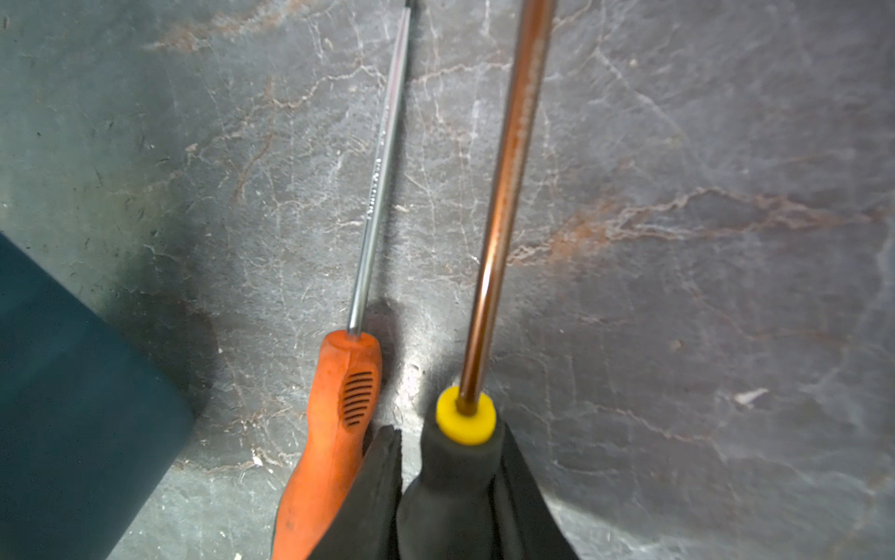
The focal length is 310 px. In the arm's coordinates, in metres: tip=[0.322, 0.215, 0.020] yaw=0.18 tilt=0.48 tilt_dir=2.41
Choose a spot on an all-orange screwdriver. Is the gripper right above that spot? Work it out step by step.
All-orange screwdriver: at (338, 412)
Going straight down, the gripper lands at: (452, 431)
Error right in the picture ≈ -0.029 m
Error up in the picture ≈ 0.011 m
Picture right, in the arm's axes = (cos(yaw), sin(yaw)) = (cos(0.18), sin(0.18)) = (0.984, 0.179)
Picture up, in the arm's axes = (-sin(yaw), cos(yaw)) = (-0.179, 0.984)
Move = error right · picture right + error up · picture up = -0.029 · (0.984, 0.179) + 0.011 · (-0.179, 0.984) = (-0.031, 0.006) m
Target = tip + move = (0.322, 0.215) + (-0.031, 0.006) = (0.291, 0.221) m
Distance to move = √((-0.031)² + 0.006²) = 0.032 m
Lined up (within 0.02 m)? 0.032 ≥ 0.02, so no
